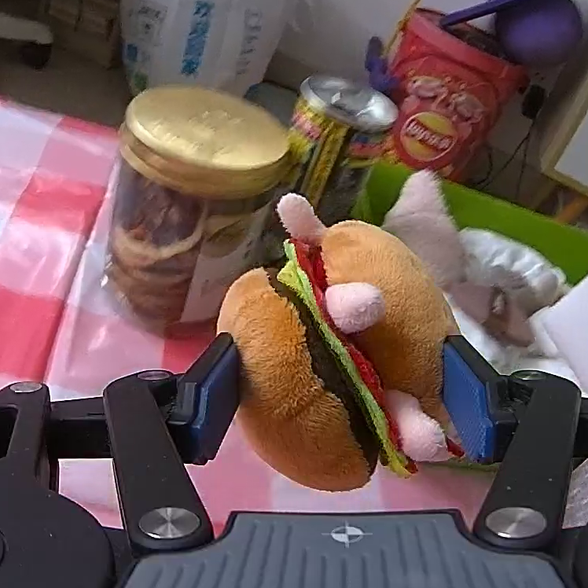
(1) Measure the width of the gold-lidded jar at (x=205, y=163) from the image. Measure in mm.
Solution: ~78 mm
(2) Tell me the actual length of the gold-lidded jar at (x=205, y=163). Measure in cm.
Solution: ~12.6 cm
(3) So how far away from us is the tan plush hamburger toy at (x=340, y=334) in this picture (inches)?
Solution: ~5.5 in
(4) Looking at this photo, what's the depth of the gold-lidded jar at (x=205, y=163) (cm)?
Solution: ~25.3 cm
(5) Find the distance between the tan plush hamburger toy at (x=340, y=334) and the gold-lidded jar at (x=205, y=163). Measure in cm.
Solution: ~13.9 cm
